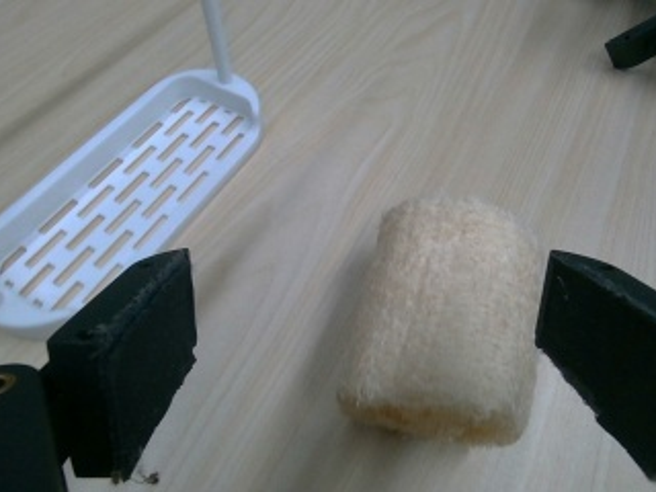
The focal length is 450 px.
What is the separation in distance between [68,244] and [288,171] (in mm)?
111

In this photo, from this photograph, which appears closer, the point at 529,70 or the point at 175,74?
the point at 175,74

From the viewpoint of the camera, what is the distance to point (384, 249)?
160 mm

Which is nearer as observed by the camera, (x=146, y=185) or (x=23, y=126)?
(x=146, y=185)

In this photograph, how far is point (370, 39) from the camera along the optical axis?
0.296 metres

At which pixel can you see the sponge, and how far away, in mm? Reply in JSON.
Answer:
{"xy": [447, 316], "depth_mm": 132}

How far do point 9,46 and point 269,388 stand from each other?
28.0 cm

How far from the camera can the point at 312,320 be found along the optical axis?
19.3 cm

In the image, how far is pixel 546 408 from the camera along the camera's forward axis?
17.7 cm

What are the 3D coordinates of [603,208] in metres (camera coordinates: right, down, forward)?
(0.143, -0.020, 0.229)

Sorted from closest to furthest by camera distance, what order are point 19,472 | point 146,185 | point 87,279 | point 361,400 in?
point 19,472 < point 361,400 < point 87,279 < point 146,185

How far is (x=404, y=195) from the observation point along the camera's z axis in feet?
0.753

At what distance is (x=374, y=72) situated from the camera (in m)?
0.279

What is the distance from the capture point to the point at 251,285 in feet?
0.658

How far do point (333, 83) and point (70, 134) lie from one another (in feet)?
0.503

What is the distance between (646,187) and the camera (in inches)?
9.32

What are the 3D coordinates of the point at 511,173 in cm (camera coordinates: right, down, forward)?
(9.9, -3.9, 24.0)
